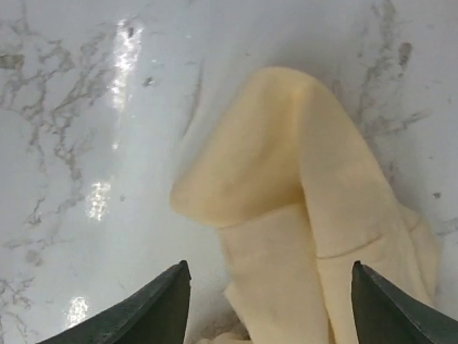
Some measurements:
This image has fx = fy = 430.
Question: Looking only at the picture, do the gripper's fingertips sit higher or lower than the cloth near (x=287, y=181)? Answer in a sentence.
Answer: In the picture, the gripper's fingertips appear lower than the cloth near (x=287, y=181).

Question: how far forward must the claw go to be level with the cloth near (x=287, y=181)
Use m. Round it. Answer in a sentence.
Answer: Ignoring sideways offset, the cloth near (x=287, y=181) is ahead of the fingertips along the gripper's axis by 0.10 metres.

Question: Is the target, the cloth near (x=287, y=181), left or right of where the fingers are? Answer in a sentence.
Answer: The lateral correction needed for the cloth near (x=287, y=181) is to the right.

